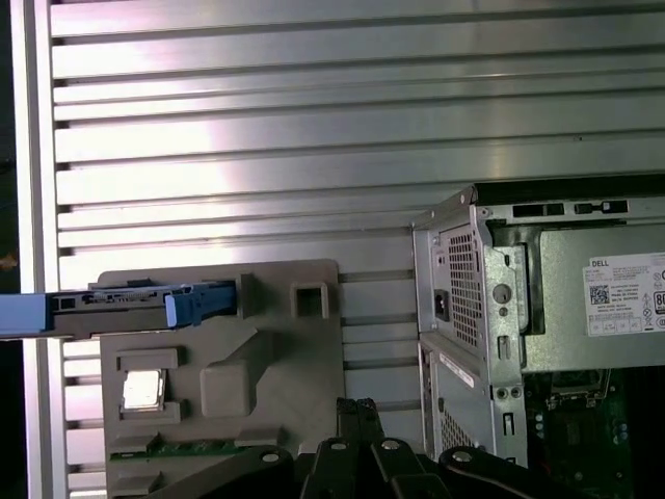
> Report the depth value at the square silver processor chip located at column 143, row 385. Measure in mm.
Approximately 356 millimeters
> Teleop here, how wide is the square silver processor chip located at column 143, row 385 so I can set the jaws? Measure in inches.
Approximately 1.4 inches
